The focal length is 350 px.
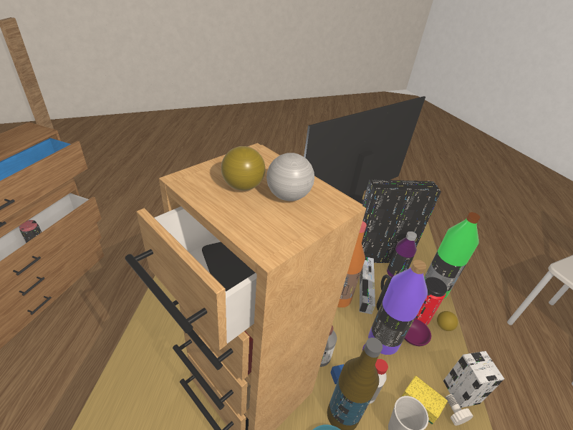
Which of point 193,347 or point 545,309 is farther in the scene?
point 545,309

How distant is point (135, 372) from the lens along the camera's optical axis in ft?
2.837

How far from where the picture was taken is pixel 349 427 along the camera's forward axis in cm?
78.5

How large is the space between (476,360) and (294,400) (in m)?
0.438

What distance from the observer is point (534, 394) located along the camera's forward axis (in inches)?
66.71

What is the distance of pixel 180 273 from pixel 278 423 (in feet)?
1.732

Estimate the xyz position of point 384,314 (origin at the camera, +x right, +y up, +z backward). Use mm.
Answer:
(248, -250, -889)

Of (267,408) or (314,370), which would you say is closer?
(267,408)

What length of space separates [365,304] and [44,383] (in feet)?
4.778

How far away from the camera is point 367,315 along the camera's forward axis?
3.467ft

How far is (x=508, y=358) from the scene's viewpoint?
1.833 m

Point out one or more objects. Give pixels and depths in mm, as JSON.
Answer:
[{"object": "bolt", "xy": [458, 413], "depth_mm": 816}, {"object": "bottle", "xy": [400, 307], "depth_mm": 841}, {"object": "sponge", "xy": [426, 398], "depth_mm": 839}, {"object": "ball", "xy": [290, 176], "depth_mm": 459}]

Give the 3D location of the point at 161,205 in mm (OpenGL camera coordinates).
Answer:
(-902, 70, -2548)

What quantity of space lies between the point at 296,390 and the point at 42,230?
1634 mm

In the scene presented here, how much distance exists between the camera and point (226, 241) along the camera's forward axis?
441 mm

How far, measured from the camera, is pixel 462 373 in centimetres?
84.4

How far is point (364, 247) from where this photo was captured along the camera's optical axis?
1.179 m

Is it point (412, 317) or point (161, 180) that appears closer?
point (161, 180)
